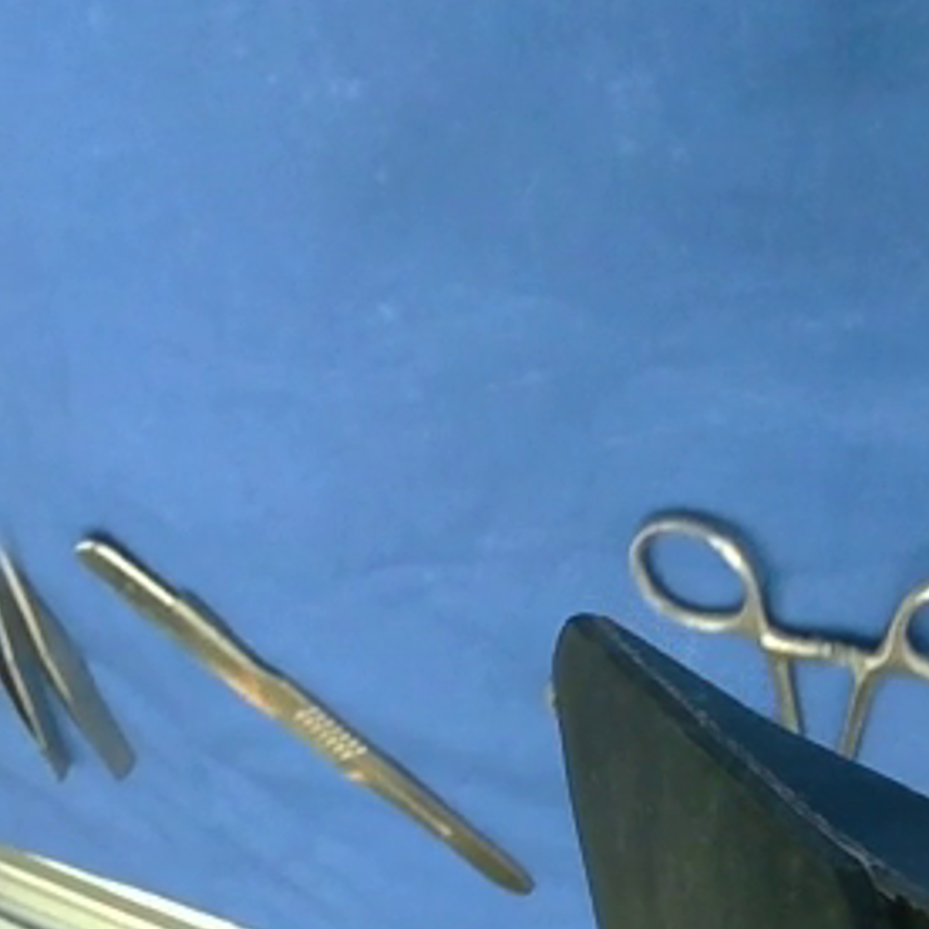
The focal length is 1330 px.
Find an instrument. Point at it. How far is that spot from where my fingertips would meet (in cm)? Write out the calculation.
Where the fingertips would meet: at (270, 618), depth: about 14.9 cm
Instrument: at (193, 624), depth: about 34.2 cm
Ahead = object depth - fingertip depth = 34.2 - 14.9 = 19.3 cm
Right of the fingertips: about -2.2 cm
Down from the fingertips: about 2.5 cm
Straight-line distance = sqrt(ahead^2 + right^2 + down^2) = sqrt(19.3^2 + (-2.2)^2 + 2.5^2) = 19.6 cm
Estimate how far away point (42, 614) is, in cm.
38.3
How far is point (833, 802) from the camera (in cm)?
8.7
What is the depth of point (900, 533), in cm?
22.0
